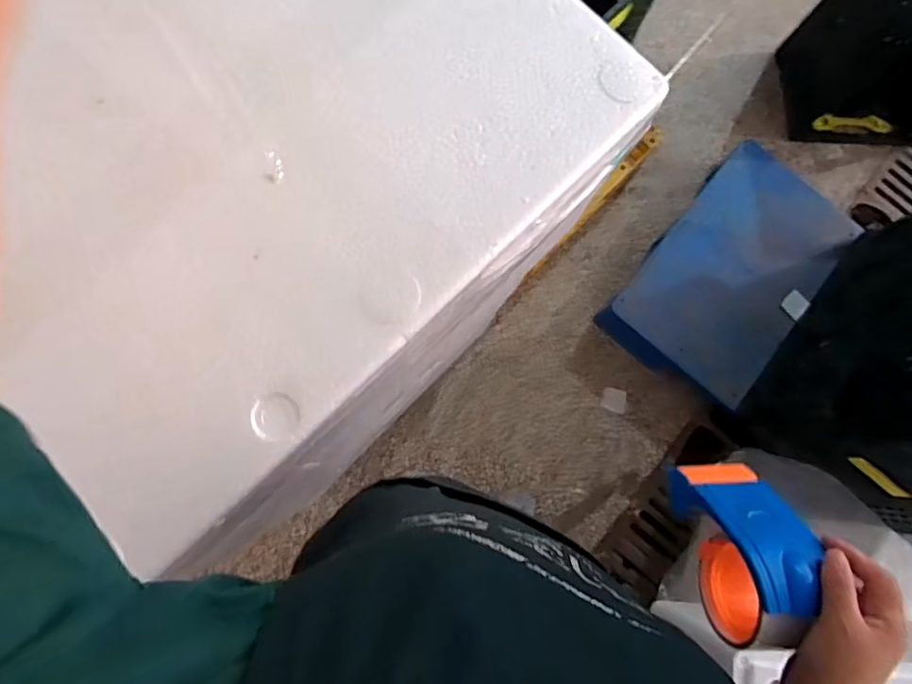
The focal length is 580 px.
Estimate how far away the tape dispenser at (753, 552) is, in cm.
48.0
